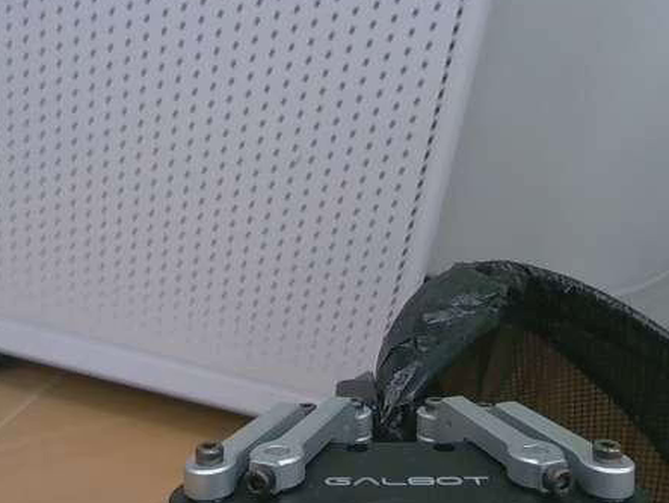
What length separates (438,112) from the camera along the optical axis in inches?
21.14

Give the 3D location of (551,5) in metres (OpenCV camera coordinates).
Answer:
(0.354, -0.401, 0.953)

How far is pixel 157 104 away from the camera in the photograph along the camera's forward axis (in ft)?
1.887

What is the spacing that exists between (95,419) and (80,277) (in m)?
0.180

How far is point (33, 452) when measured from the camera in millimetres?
648

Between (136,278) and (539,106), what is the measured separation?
727mm

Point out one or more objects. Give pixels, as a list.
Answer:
- bin (597,366)

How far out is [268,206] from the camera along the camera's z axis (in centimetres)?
58.6

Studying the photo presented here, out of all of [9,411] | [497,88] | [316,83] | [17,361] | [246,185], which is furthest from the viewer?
[497,88]

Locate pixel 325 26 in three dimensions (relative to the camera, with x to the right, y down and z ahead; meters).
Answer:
(-0.008, -0.198, 0.524)

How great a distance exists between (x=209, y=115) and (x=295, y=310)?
0.692 ft

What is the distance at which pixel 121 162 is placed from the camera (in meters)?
0.601

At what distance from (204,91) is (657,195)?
82.4 centimetres

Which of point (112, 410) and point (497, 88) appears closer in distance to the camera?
point (112, 410)

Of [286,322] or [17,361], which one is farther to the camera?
[17,361]

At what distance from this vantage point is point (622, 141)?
999mm

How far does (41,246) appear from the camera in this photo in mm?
652

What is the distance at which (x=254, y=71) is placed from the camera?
0.548 m
